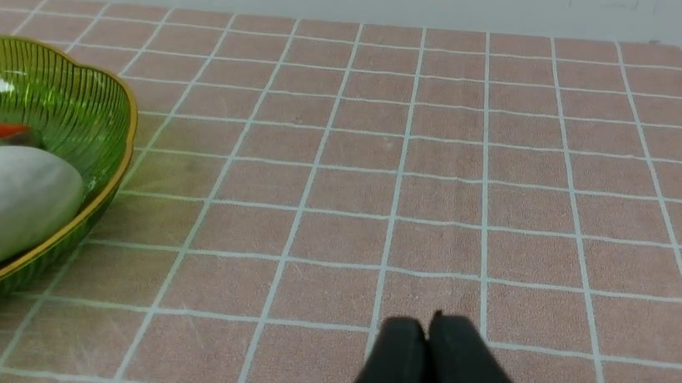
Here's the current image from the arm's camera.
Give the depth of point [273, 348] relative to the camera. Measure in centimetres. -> 30.1 centimetres
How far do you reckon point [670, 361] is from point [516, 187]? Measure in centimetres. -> 12.5 centimetres
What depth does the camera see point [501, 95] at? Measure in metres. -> 0.468 metres
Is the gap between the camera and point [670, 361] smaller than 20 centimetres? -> no
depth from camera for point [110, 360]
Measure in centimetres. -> 29.8 centimetres
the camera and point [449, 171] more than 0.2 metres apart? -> yes
